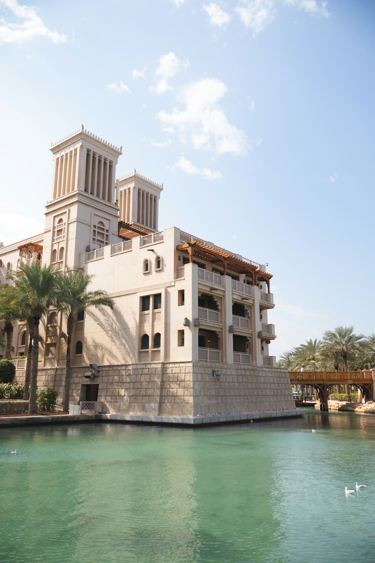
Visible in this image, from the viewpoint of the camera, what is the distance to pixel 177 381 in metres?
26.8

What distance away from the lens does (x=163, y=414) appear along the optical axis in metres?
26.7

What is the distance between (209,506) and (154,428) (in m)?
16.2

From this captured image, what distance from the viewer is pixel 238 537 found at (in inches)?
273

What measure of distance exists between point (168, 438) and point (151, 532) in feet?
42.4

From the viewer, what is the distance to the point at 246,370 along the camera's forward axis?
3136cm

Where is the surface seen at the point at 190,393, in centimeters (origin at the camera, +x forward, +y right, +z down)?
(2583, 18, 643)

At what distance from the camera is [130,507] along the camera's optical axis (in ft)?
28.0

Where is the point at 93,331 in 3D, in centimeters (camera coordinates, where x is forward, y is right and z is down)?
(3309, -689, 367)

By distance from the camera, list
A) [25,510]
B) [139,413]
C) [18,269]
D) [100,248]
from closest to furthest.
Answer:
[25,510] → [139,413] → [100,248] → [18,269]

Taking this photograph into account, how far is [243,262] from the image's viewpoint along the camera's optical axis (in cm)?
3288

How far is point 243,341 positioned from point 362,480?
78.1 ft

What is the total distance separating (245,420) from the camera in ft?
94.6

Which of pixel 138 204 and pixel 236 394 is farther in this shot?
pixel 138 204

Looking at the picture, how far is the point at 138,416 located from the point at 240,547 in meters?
21.1

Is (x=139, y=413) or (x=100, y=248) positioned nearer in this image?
(x=139, y=413)

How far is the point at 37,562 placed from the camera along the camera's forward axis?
5980 millimetres

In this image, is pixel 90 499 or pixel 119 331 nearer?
pixel 90 499

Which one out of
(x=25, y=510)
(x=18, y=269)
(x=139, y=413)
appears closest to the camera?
(x=25, y=510)

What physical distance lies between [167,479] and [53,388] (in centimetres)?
2367

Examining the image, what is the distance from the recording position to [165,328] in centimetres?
2844

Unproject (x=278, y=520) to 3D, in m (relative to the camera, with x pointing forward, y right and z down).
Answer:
(7.77, 1.57, 4.12)

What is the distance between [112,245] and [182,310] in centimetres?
901
